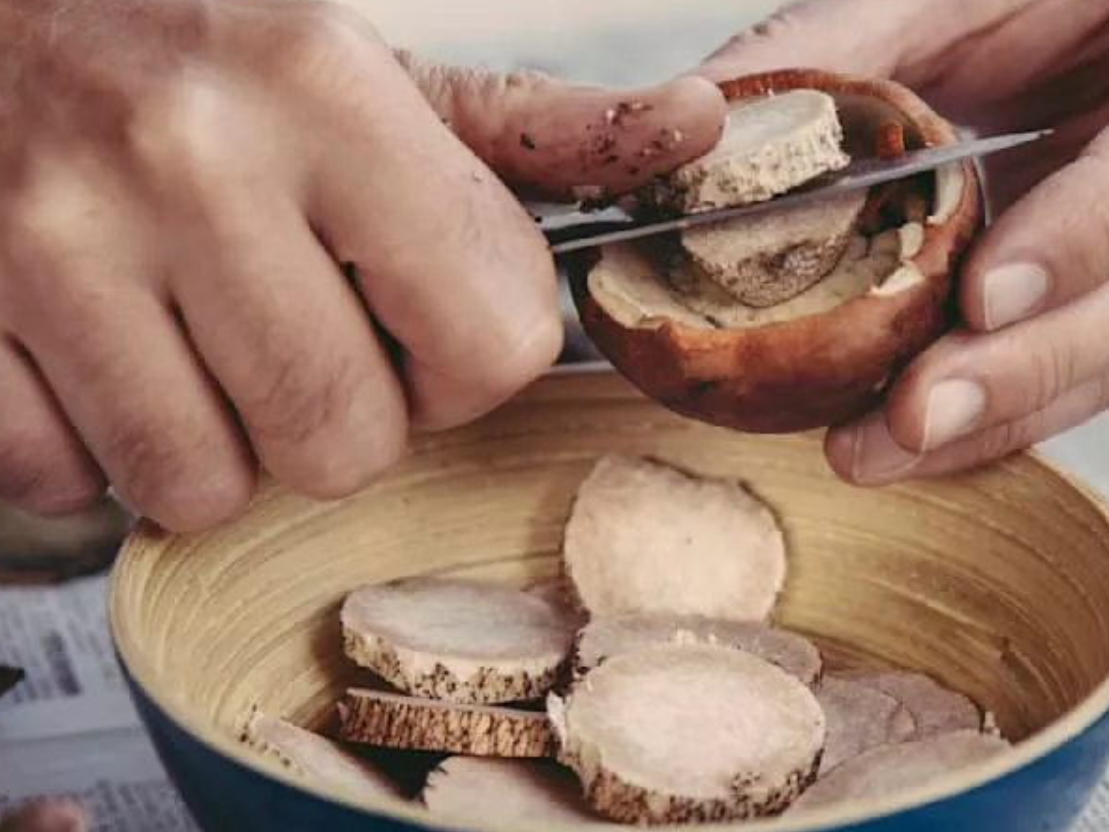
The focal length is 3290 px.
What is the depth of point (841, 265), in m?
0.524
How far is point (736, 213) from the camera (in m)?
0.508
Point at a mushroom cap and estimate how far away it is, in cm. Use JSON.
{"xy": [781, 338], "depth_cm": 50.3}
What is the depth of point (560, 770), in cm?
51.5
